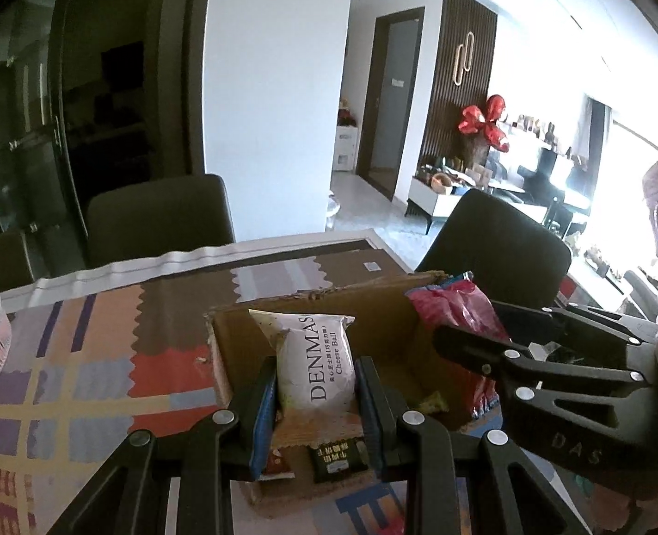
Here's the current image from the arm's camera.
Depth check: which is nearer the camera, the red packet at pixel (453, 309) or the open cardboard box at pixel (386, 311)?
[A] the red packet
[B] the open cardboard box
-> [A] the red packet
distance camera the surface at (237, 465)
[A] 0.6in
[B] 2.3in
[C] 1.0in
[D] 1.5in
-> [B] 2.3in
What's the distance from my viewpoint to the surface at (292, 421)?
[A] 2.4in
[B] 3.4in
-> [B] 3.4in
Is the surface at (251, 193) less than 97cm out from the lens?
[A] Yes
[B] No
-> [B] No
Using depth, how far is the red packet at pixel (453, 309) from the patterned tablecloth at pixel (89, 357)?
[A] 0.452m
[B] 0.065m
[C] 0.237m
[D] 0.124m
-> [A] 0.452m
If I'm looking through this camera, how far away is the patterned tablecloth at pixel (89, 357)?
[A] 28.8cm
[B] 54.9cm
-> [A] 28.8cm
